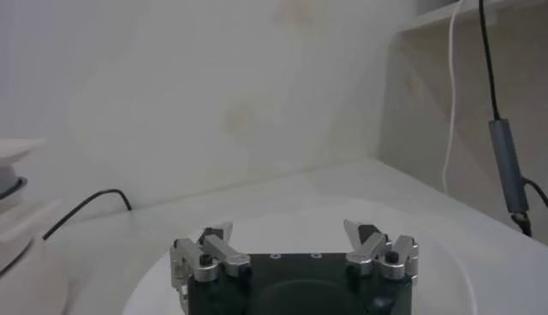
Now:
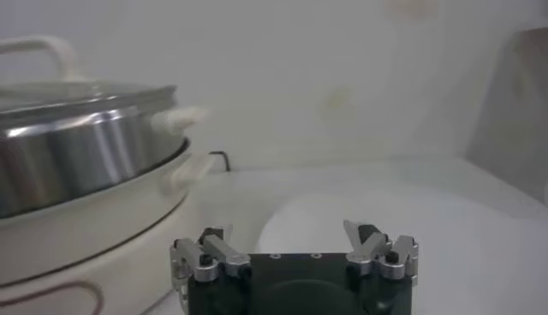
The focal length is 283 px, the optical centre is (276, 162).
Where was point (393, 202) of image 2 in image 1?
[302, 217]
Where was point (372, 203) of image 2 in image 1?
[281, 222]
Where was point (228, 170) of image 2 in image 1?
[129, 209]
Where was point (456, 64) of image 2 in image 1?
[351, 68]
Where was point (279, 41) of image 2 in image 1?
[164, 58]
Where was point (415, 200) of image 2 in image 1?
[324, 211]
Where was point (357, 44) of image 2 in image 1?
[250, 55]
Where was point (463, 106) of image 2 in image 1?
[365, 108]
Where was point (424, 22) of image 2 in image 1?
[312, 29]
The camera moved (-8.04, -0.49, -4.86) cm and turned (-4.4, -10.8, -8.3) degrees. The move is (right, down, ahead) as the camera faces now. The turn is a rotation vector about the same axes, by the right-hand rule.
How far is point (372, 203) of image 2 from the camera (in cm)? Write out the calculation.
In image 1: (281, 222)
Lens distortion: small
Corrected for the turn = (281, 222) rotated by (4.4, 10.8, 8.3) degrees = (327, 204)
Disparity in x = 327 - 372 = -45 px
Pixels from centre = 327 - 276 = 51 px
Depth = (focal length * move right - pixels from centre * move ahead) / disparity = (283 * (-8.04) - 51 * (-4.86)) / (-45) = (-2275.32 - (-247.86)) / (-45) = -2027.46 / (-45) = 45.1 cm
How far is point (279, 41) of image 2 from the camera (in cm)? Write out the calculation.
In image 1: (164, 58)
Lens distortion: small
Corrected for the turn = (164, 58) rotated by (4.4, 10.8, 8.3) degrees = (236, 27)
Disparity in x = 236 - 279 = -43 px
Pixels from centre = 236 - 276 = -40 px
Depth = (focal length * move right - pixels from centre * move ahead) / disparity = (283 * (-8.04) - (-40) * (-4.86)) / (-43) = (-2275.32 - 194.4) / (-43) = -2469.72 / (-43) = 57.4 cm
